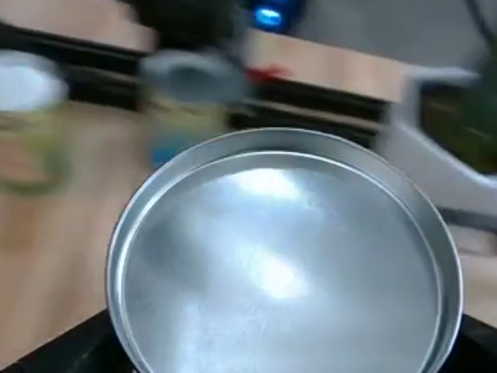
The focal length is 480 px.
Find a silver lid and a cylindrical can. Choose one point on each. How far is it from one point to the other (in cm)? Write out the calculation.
Silver lid: pixel (284, 274), depth ≈ 9.8 cm
Cylindrical can: pixel (10, 84), depth ≈ 35.0 cm
Difference in the image plane ≈ 22.0 cm
Depth difference = 35.0 − 9.8 = 25.2 cm
Straight-line distance = √(difference in the image plane² + depth difference²) = √(22.0² + 25.2²) = 33.5 cm
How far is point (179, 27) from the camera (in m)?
0.400
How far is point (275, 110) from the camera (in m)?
0.515
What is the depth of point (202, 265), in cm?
9.8
